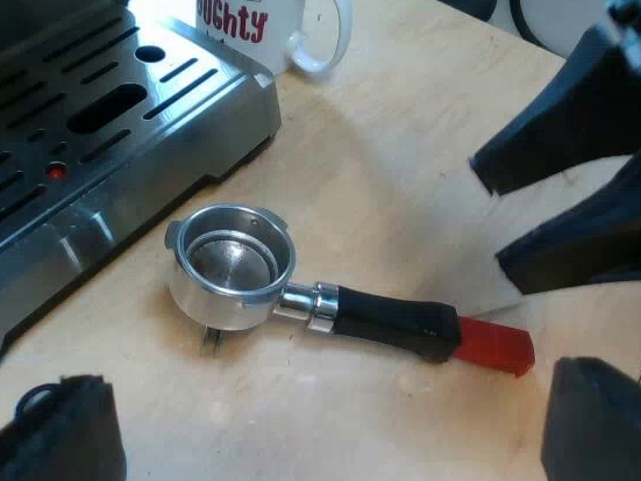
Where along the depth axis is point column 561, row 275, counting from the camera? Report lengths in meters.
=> It's about 0.260 m away.
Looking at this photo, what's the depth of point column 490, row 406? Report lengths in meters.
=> Looks like 0.384 m.
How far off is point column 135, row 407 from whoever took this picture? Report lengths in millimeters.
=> Point column 135, row 407 sits about 350 mm away.
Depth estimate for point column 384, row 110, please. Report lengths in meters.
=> Depth: 0.545 m.
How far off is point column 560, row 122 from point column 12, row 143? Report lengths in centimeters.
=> Straight line: 27.6 cm.
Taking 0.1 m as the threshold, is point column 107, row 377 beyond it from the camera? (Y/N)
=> Y
